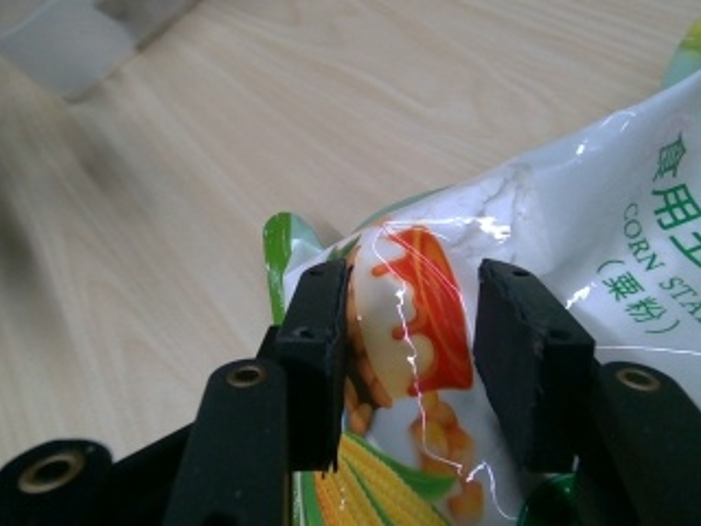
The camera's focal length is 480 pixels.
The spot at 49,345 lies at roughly 21.3 centimeters from the camera.
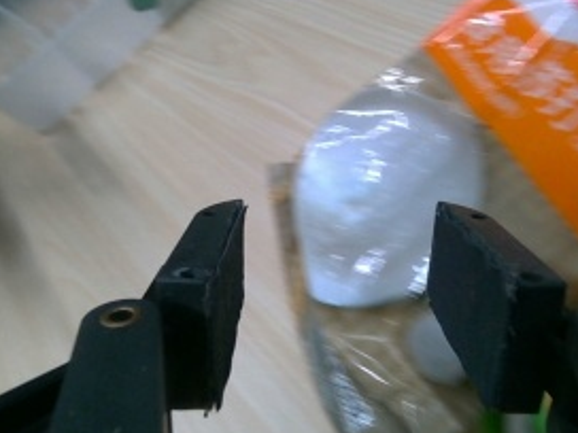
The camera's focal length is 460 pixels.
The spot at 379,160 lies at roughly 16.8 centimeters from the camera.
